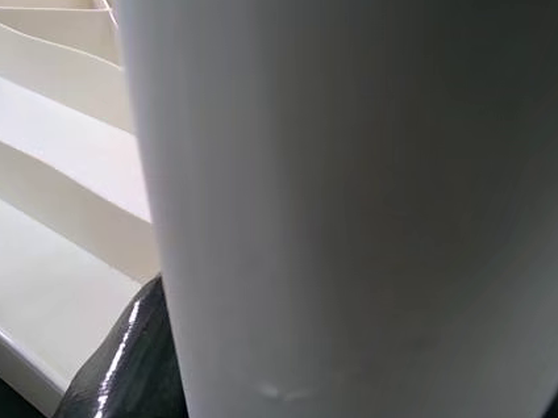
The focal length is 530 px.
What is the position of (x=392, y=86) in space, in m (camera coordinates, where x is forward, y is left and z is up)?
(0.041, -0.009, 0.009)

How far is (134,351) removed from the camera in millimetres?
61

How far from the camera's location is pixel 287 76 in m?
0.042

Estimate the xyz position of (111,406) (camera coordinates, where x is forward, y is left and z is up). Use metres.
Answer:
(0.056, 0.018, -0.021)

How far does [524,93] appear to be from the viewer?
41 mm

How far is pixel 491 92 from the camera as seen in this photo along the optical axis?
41 mm

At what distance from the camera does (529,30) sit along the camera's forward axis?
0.127 feet

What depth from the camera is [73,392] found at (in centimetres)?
6.1

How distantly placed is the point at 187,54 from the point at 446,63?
0.021 meters

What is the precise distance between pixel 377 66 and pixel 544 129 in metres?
0.015

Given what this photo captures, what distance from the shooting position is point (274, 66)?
42mm

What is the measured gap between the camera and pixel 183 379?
58mm

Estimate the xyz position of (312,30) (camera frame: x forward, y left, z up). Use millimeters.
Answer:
(40, -3, 13)

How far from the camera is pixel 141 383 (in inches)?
2.28
